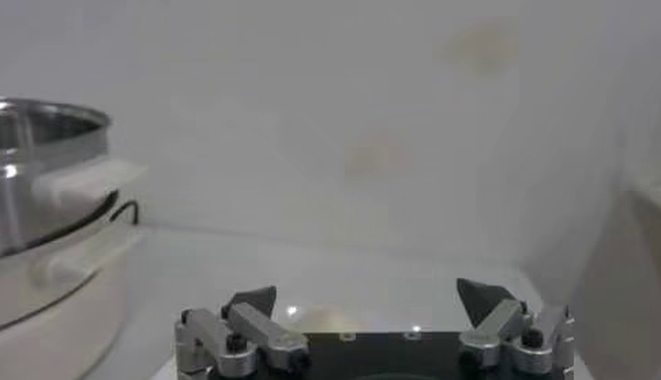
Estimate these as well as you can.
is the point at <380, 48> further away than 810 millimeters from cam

no

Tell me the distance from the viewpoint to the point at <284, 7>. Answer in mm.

roughly 617 millimeters

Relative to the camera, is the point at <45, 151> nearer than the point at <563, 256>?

yes

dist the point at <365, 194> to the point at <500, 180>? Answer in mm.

roughly 199 millimeters

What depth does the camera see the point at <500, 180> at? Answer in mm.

roughly 649 millimeters

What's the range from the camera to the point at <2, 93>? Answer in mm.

roughly 690 millimeters

